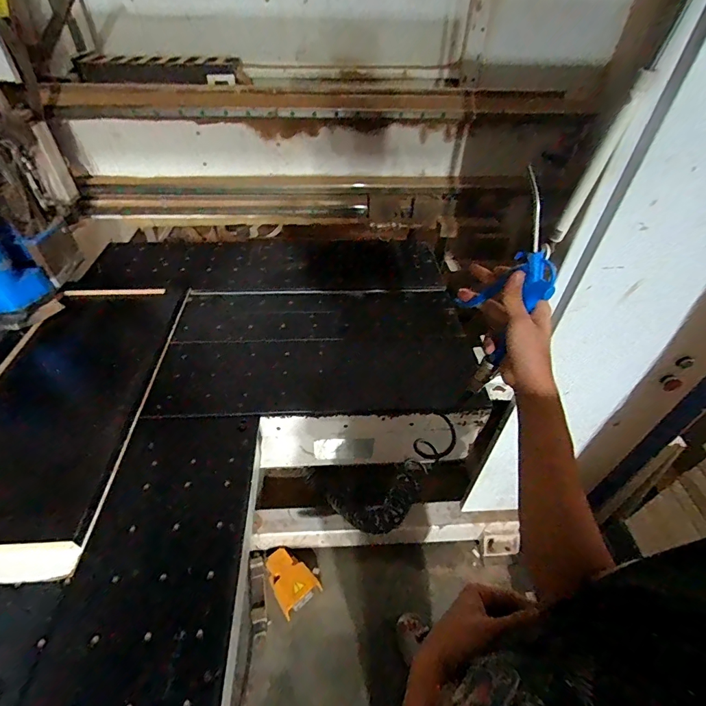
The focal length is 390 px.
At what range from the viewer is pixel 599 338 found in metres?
0.897

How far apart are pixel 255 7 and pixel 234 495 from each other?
1.395 metres

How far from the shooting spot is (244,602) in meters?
1.381

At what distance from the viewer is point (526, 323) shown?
18.11 inches

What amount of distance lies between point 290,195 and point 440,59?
63.1 centimetres

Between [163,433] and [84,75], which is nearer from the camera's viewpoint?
[163,433]

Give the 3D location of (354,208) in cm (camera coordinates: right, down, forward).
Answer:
(0.6, -50.6, 135.5)

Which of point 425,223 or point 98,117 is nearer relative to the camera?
point 98,117

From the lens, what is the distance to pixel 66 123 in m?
1.073

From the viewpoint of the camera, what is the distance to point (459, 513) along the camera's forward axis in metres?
1.491

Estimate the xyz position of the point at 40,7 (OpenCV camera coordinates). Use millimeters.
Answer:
(-783, -866, 974)

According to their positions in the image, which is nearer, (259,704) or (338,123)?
(338,123)

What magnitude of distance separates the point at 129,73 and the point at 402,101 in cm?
82.2

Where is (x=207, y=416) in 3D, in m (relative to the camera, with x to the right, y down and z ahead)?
(-0.327, 0.143, 0.873)

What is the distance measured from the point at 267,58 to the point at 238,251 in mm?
640

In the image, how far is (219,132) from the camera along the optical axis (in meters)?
1.130

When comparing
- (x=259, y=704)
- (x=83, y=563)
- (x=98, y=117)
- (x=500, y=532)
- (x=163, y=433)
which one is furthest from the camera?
(x=500, y=532)

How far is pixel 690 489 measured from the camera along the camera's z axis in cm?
81.0

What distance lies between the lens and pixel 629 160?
601mm

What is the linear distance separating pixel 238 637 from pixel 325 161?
1.594m

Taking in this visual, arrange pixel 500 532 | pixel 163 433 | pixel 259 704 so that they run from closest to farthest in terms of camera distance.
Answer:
pixel 163 433
pixel 259 704
pixel 500 532

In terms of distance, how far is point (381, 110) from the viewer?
1.084 m

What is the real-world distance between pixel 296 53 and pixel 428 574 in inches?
76.14
